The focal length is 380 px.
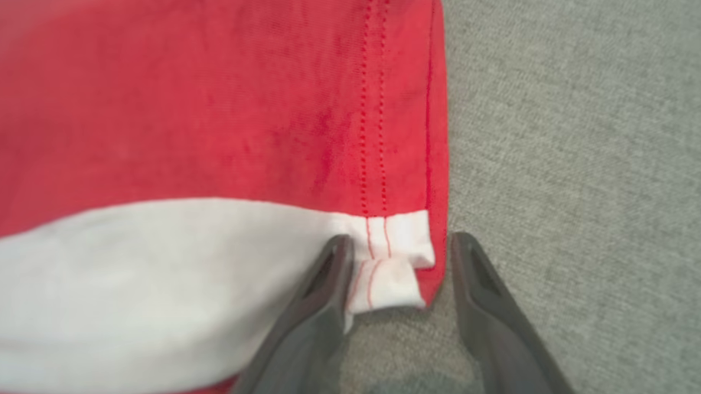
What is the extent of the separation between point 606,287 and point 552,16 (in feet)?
0.320

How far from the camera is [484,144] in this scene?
0.362 feet

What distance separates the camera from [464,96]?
0.391 ft

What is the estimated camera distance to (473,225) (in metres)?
0.099

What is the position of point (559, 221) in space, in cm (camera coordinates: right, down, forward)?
(5.5, 0.6, 9.5)

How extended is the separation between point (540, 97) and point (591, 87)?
1.7 cm

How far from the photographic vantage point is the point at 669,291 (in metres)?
0.084

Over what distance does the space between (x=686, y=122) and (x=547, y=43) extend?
0.162ft

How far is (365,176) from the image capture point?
0.107 m

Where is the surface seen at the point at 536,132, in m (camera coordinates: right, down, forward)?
(0.056, -0.019, 0.109)

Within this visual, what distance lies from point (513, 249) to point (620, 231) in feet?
0.095

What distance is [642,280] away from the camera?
86mm

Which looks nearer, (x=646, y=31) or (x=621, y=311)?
(x=621, y=311)

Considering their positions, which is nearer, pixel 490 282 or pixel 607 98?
pixel 490 282

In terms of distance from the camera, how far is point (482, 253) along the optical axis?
3.42 inches

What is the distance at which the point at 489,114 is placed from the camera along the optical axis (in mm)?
115

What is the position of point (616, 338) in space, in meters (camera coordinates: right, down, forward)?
(0.062, 0.033, 0.081)

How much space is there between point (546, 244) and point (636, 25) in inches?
3.64

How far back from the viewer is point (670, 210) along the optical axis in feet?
0.303

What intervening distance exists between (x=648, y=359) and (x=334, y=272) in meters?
0.076
